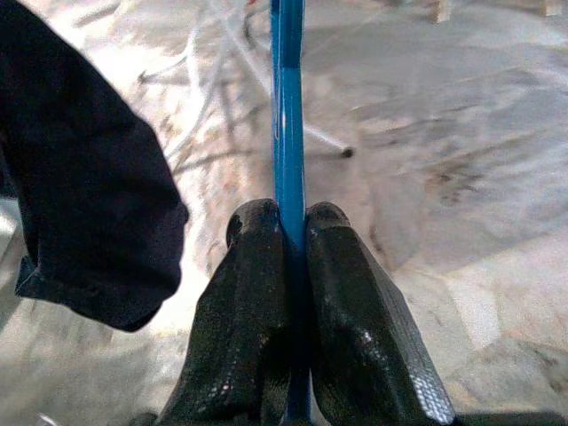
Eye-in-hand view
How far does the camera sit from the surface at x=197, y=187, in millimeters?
I'd estimate 1023 mm.
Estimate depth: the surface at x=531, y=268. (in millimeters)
It's 865 mm away.
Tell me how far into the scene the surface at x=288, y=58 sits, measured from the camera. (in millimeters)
Roughly 96 mm from the viewpoint.
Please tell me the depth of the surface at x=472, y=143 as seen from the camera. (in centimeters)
I'd estimate 110.5 cm.
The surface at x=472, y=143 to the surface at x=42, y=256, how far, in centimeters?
114.9 cm
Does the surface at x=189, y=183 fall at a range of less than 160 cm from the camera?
Yes.
